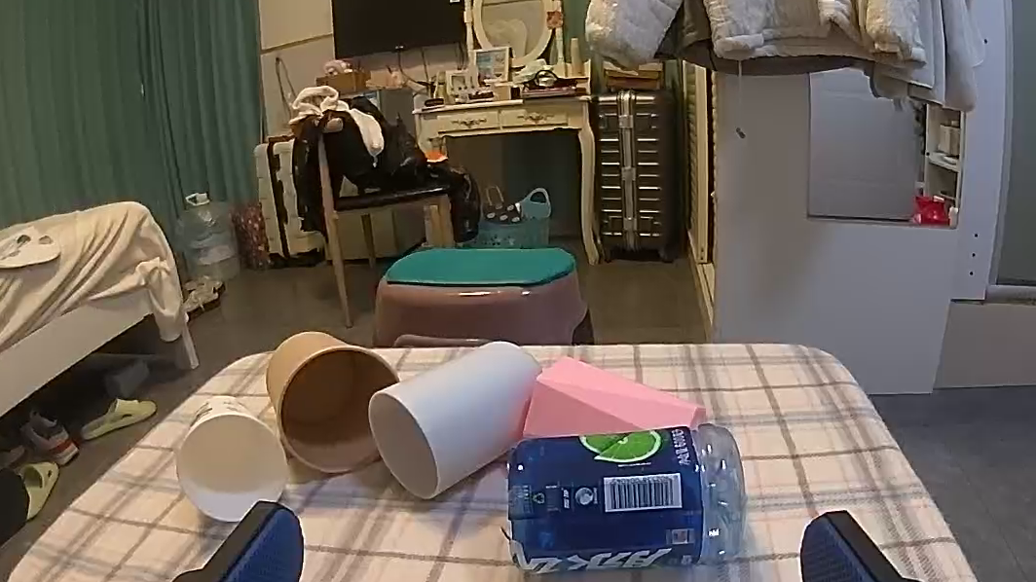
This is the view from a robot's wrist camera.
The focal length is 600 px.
<question>If the brown paper cup seen at (324, 382) tows the blue bottle seen at (649, 497) behind it, which way is the pair heading in the image, right or left?</question>
<answer>left</answer>
<question>If the photo were read like a map with north at the top, which of the blue bottle seen at (649, 497) or the brown paper cup seen at (324, 382) would be further south?</question>
<answer>the blue bottle</answer>
<question>If the blue bottle seen at (649, 497) were nudged slightly leftward in the image, would it get farther sideways from the white paper cup seen at (455, 418)?</question>
<answer>no</answer>
